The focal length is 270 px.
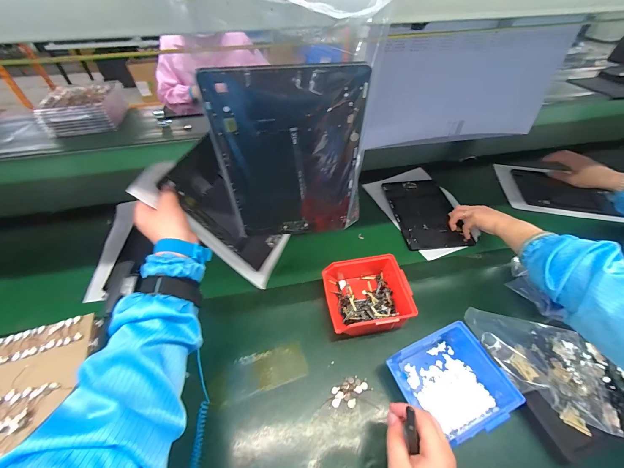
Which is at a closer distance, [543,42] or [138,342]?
[138,342]

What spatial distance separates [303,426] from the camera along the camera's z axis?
384 millimetres

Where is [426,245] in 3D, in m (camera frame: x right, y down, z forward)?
(0.257, 0.025, 0.604)

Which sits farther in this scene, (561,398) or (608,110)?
(608,110)

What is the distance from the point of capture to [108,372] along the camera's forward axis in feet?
0.919

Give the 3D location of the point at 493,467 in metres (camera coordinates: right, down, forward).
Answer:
(0.240, 0.308, 0.355)

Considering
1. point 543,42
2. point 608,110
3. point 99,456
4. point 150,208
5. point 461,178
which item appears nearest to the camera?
point 99,456

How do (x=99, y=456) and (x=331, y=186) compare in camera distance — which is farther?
(x=331, y=186)

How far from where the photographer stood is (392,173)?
76.7cm

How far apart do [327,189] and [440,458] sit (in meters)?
0.316

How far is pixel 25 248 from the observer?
0.732 metres

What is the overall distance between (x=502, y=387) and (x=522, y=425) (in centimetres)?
6.3

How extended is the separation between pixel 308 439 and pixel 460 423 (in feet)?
0.711

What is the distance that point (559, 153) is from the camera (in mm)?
647

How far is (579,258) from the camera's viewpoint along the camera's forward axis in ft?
1.231

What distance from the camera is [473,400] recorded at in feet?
1.318

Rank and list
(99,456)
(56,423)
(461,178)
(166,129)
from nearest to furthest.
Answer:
(99,456)
(56,423)
(461,178)
(166,129)

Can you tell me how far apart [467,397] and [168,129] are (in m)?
1.181

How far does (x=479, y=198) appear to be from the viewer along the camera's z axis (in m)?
0.716

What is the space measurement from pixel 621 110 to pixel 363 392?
1.666 meters

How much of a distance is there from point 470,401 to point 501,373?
6.8 cm

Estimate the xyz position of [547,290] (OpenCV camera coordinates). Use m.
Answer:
(0.357, 0.086, 0.407)

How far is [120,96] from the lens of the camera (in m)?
1.049
